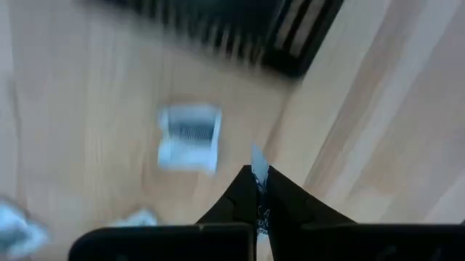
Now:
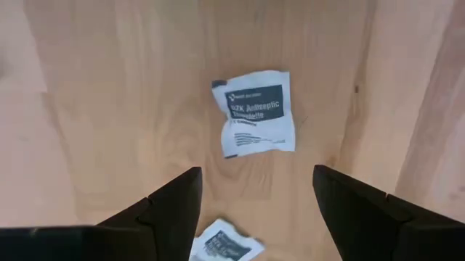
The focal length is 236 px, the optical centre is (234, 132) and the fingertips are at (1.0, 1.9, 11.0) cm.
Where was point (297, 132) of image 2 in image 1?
[219, 157]
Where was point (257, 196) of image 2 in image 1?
[181, 197]
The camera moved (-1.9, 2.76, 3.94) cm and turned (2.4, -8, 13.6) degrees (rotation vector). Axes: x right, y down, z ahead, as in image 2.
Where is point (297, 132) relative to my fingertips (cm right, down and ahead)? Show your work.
Match in image 1: (219, 157)
Lens distortion: small
Without the rotation = (219, 157) rotated by (-2.4, 8, -13.6) degrees = (259, 166)
Parallax in x = 259 - 297 = -38 px
Pixels from centre = 259 - 234 = 25 px
Depth = (focal length × move right - pixels from centre × move ahead) / parallax = (236 × (-1.9) - 25 × 3.94) / (-38) = (-448.4 - 98.5) / (-38) = -546.9 / (-38) = 14.4 cm
Right of the camera = (x - centre x) × depth / focal length = (297 - 234) × 14.4 / 236 = 3.8 cm
Down from the camera = (y - centre y) × depth / focal length = (132 - 132) × 14.4 / 236 = 0.0 cm
From the fingertips = (right, down, depth) - fingertips = (3.8, 0.0, 14.4) - (1.0, 1.9, 11.0) = (2.8, -1.9, 3.4) cm
Between the fingers? no
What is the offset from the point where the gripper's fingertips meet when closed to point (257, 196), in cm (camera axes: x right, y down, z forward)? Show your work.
Match in image 1: (181, 197)
Lens distortion: small
Without the rotation = (181, 197) rotated by (-2.4, 8, -13.6) degrees = (232, 213)
Parallax in x = 232 - 257 = -25 px
Pixels from centre = 232 - 234 = -2 px
Depth = (focal length × move right - pixels from centre × move ahead) / parallax = (236 × (-1.9) - (-2) × 3.94) / (-25) = (-448.4 - (-7.88)) / (-25) = -440.52 / (-25) = 17.6 cm
Right of the camera = (x - centre x) × depth / focal length = (257 - 234) × 17.6 / 236 = 1.7 cm
Down from the camera = (y - centre y) × depth / focal length = (196 - 132) × 17.6 / 236 = 4.8 cm
From the fingertips = (right, down, depth) - fingertips = (1.7, 4.8, 17.6) - (1.0, 1.9, 11.0) = (0.7, 2.9, 6.6) cm
Between the fingers? no
